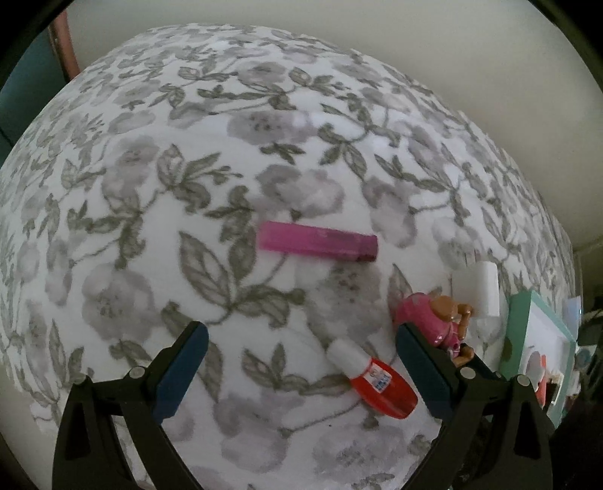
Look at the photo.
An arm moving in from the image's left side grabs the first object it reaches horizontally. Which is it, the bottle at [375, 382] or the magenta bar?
The magenta bar
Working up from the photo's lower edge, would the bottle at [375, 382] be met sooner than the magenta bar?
Yes
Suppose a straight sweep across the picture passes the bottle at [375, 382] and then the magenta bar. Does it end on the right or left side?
Left
